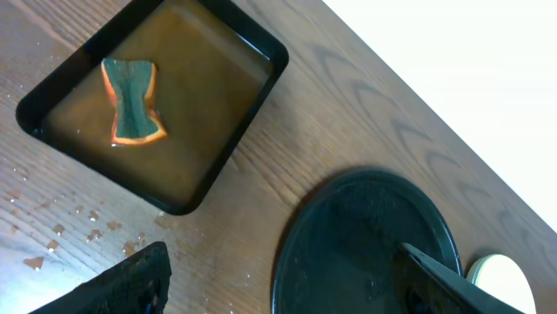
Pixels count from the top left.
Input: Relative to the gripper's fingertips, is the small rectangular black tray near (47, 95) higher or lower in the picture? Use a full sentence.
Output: In the picture, the small rectangular black tray near (47, 95) appears higher than the gripper's fingertips.
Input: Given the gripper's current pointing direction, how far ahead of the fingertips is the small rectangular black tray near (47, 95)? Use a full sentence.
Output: The fingertips would draw level with the small rectangular black tray near (47, 95) after a forward move of 20.3 cm.
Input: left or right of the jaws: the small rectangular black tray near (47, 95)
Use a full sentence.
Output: In this image, the small rectangular black tray near (47, 95) sits on the gripper's left.
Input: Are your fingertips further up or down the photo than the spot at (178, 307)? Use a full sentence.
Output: In the photo, the fingertips appear further up.
